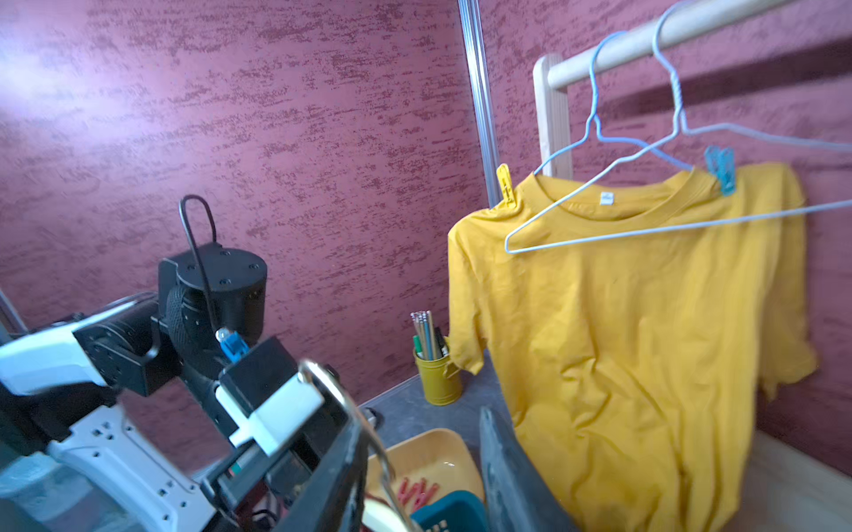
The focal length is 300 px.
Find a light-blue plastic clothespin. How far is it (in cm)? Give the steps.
Position in the image: (722, 167)
Endpoints: (718, 147), (723, 195)
Apparent size = √((723 − 718)² + (195 − 147)²) = 48 px
Actual size ≈ 5.3 cm
Distance from the camera = focal length × actual size ÷ apparent size = 300 × 5.3 ÷ 48 = 33.1 cm
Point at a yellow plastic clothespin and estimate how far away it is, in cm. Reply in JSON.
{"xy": [505, 184], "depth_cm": 40.2}
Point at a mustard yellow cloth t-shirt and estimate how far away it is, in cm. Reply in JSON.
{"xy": [623, 322], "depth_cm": 42.7}
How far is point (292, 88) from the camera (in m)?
0.61
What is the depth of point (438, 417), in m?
0.65
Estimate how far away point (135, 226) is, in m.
0.55
